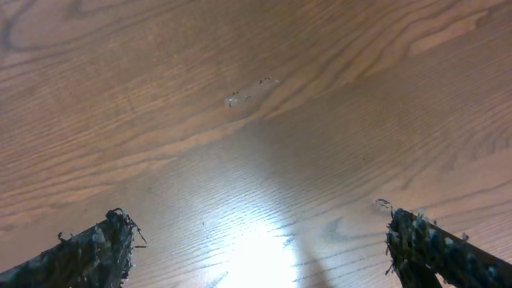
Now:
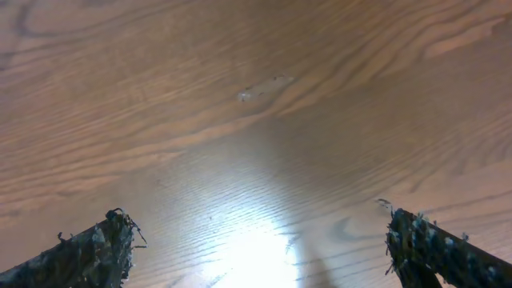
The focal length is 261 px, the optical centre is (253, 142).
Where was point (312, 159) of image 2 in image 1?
[302, 161]
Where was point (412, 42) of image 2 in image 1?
[396, 39]
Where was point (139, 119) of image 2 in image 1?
[128, 128]
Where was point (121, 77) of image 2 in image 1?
[107, 87]
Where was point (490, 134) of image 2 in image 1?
[479, 128]
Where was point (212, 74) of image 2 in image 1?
[198, 80]
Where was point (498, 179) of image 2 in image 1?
[489, 173]
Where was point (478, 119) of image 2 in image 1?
[466, 114]
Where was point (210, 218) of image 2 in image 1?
[202, 224]
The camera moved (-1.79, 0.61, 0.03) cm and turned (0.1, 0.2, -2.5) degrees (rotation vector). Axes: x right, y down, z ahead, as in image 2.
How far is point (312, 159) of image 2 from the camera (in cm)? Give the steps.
Same point in image 1: (302, 161)
Lens distortion: small
Without the rotation = (302, 161) rotated by (-0.1, -0.2, 2.5) degrees = (300, 164)
Shift in x = 300 - 312 = -12 px
Pixels from centre = 300 - 253 = 47 px
Depth = (focal length × move right - pixels from centre × move ahead) / shift = (261 × (-1.79) - 47 × 0.03) / (-12) = (-467.19 - 1.41) / (-12) = -468.6 / (-12) = 39.1 cm
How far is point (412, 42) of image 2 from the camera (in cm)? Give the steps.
Same point in image 1: (396, 39)
Lens distortion: small
Without the rotation = (396, 39) rotated by (-0.1, -0.2, 2.5) degrees = (399, 46)
Shift in x = 399 - 412 = -13 px
Pixels from centre = 399 - 253 = 146 px
Depth = (focal length × move right - pixels from centre × move ahead) / shift = (261 × (-1.79) - 146 × 0.03) / (-13) = (-467.19 - 4.38) / (-13) = -471.57 / (-13) = 36.3 cm
